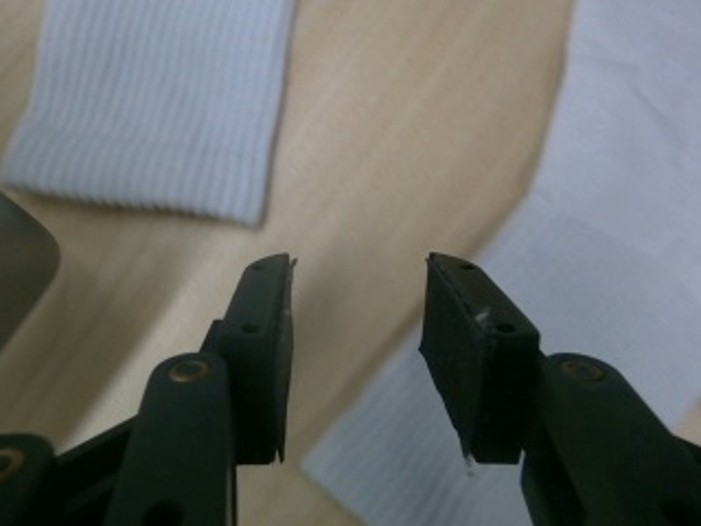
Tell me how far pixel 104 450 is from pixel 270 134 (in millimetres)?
101

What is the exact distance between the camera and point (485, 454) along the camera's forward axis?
0.078m

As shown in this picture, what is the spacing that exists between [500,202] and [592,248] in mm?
30

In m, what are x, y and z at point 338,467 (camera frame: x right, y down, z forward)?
(-0.004, 0.057, 0.132)

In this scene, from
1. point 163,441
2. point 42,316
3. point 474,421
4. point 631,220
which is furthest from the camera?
point 631,220

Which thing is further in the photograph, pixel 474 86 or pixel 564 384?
pixel 474 86

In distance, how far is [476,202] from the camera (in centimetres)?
14.3

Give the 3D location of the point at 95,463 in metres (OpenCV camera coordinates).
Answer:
(-0.033, 0.026, 0.058)

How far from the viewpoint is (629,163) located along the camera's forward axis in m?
0.149

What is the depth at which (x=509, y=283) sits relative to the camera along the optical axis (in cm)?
14.2

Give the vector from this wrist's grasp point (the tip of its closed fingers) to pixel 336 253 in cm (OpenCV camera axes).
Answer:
(-0.5, -1.0, 2.3)

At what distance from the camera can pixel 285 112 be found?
0.458 feet

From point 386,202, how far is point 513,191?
38mm

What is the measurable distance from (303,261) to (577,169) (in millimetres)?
87

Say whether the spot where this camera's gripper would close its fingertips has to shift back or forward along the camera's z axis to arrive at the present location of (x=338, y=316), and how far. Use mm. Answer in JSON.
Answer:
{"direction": "forward", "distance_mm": 22}

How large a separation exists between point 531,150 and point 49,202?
0.143 metres

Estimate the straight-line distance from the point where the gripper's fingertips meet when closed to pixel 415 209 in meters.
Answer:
0.040

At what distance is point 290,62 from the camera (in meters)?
0.141

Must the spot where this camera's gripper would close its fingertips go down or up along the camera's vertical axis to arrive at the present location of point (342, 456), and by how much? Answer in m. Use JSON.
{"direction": "down", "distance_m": 0.047}

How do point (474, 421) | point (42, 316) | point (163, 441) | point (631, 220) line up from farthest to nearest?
point (631, 220) → point (42, 316) → point (474, 421) → point (163, 441)

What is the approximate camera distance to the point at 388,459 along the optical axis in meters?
0.134

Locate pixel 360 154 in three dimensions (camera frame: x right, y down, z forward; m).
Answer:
(0.003, -0.032, 0.141)

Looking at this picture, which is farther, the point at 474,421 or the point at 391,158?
the point at 391,158

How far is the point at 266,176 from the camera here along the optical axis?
0.137 meters

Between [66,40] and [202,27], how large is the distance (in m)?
0.040

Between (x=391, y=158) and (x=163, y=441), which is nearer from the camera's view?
(x=163, y=441)

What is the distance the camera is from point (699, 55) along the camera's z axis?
0.155m
